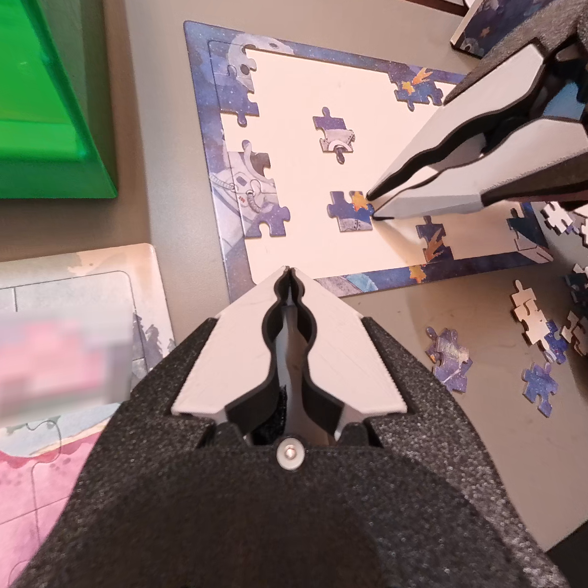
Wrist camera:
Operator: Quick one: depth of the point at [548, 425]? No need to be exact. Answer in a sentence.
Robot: The distance from the camera to the point at [548, 425] is 7 inches.
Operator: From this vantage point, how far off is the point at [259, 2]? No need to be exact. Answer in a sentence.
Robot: The picture puts the point at [259, 2] at a depth of 8 inches.
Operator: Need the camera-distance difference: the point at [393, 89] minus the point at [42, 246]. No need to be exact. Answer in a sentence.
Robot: The point at [393, 89] is farther from the camera than the point at [42, 246] by 4 inches.
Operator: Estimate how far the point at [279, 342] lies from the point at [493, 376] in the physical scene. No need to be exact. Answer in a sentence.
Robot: A straight line from the point at [493, 376] to the point at [279, 342] would be 6 inches long.
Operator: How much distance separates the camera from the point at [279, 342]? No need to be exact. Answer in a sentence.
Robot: The point at [279, 342] appears at a camera distance of 6 inches.
